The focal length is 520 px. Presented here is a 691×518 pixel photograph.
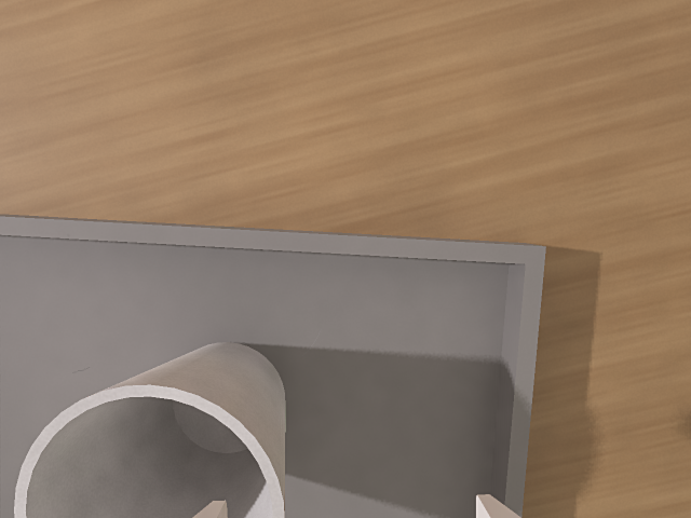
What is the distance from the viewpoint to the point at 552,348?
21.5cm

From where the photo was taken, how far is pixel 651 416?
0.217 metres

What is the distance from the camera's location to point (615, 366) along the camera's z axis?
215 mm

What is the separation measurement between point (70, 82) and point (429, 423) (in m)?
0.201

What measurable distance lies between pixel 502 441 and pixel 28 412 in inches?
7.67

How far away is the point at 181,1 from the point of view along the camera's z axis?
20.4 cm

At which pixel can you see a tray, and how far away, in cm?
(94, 316), 21.2 cm

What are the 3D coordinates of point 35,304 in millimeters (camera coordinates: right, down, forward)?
(-128, 19, 212)

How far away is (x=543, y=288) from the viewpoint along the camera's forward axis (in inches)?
8.37

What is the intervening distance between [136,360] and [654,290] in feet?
0.702

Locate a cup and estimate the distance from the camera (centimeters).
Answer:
(166, 444), 20.0 centimeters

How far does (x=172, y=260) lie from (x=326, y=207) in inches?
2.61

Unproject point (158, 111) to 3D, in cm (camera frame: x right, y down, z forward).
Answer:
(-7.5, -5.9, 20.8)

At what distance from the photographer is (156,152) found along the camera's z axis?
20.9cm

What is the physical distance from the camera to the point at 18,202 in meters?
0.212

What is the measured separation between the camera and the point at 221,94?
20.7 cm
